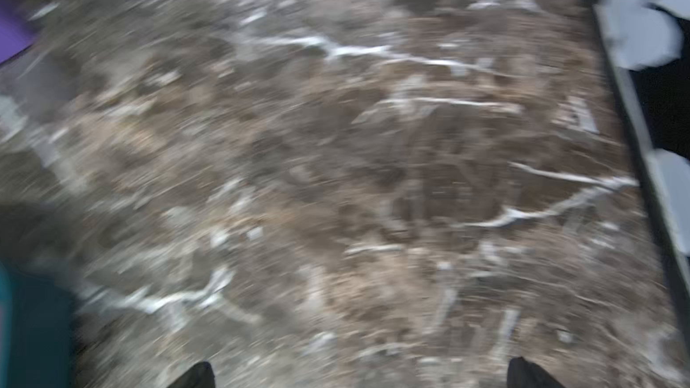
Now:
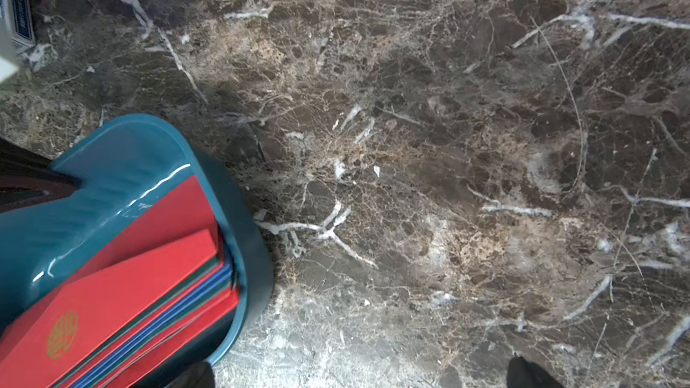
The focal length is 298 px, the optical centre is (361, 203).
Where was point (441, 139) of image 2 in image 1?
[309, 199]
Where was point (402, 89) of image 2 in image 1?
[270, 162]
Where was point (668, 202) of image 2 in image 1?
[478, 224]
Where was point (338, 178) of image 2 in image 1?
[217, 245]
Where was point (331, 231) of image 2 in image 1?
[214, 297]
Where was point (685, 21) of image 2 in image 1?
[465, 99]
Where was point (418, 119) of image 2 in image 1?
[288, 185]
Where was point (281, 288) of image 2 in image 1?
[161, 367]
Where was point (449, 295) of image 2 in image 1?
[329, 335]
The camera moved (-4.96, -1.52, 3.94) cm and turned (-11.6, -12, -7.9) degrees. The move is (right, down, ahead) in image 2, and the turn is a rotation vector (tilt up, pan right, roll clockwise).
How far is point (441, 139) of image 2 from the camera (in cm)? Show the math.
In image 1: (309, 199)
Lens distortion: small
Corrected for the turn = (309, 199) rotated by (11.6, 12, 7.9) degrees = (377, 135)
Parallax in x = 377 - 441 = -64 px
Pixels from centre = 377 - 361 = 16 px
Depth = (focal length × move right - pixels from centre × move ahead) / parallax = (298 × (-4.96) - 16 × 3.94) / (-64) = (-1478.08 - 63.04) / (-64) = -1541.12 / (-64) = 24.1 cm
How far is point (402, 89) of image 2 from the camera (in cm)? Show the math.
In image 1: (270, 162)
Lens distortion: small, but non-square pixels can throw off triangulation
Depth by eye ≈ 23.9 cm
